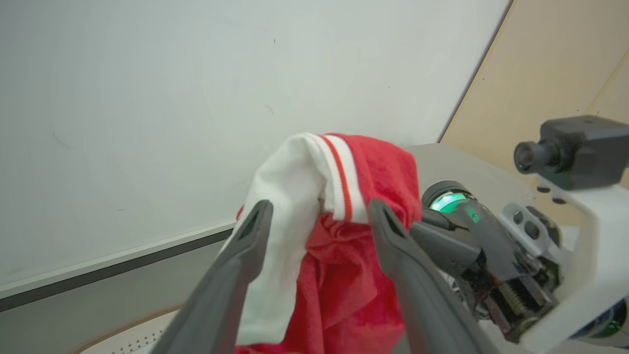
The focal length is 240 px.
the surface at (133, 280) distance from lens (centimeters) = 61
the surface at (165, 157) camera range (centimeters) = 53
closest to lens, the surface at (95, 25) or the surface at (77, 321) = surface at (95, 25)
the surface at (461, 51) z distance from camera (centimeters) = 117
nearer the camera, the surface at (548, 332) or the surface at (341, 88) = surface at (548, 332)
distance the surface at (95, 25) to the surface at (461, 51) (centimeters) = 142
